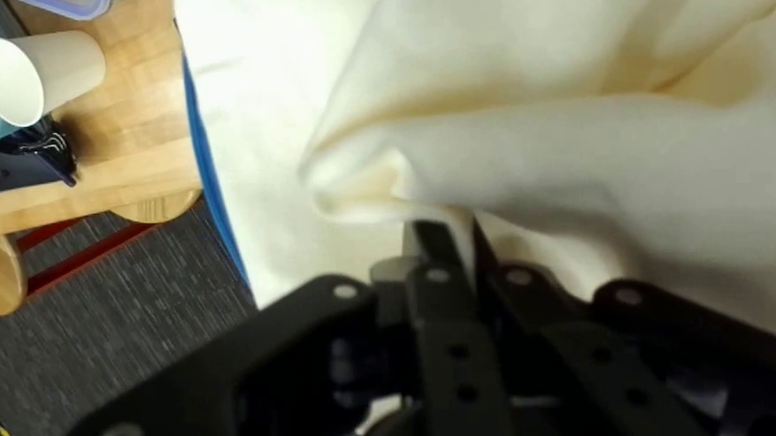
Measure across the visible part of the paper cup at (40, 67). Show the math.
Physical size ≈ 7.1 cm
Opposite edges: (38, 36), (45, 113)
Apparent size = √((45 − 38)² + (113 − 36)²) = 77 px
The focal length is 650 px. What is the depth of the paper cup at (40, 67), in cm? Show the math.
Distance = focal length × physical size / apparent size = 650 × 7.1 / 77 = 59.9 cm
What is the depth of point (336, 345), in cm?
11.3
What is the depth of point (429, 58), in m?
0.182
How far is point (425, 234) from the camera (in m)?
0.149
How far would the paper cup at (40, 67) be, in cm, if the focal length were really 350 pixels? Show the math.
Distance = focal length × physical size / apparent size = 350 × 7.1 / 77 = 32.3 cm
